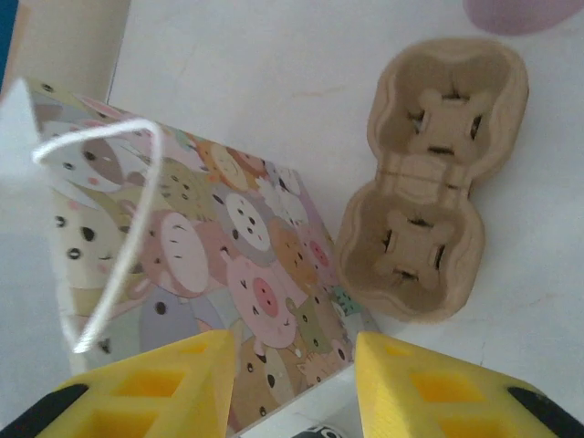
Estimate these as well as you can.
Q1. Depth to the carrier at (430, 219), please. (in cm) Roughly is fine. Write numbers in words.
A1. twenty-nine centimetres

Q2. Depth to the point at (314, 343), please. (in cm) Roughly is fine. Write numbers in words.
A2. twenty-five centimetres

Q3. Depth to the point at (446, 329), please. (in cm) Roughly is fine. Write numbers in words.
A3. thirty-one centimetres

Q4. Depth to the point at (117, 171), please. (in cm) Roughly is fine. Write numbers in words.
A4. nineteen centimetres

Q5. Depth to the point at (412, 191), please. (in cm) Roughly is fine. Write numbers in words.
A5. twenty-seven centimetres

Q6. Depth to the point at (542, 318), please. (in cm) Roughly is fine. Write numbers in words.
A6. twenty-eight centimetres

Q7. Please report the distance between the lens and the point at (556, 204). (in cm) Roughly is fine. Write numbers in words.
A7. twenty-eight centimetres

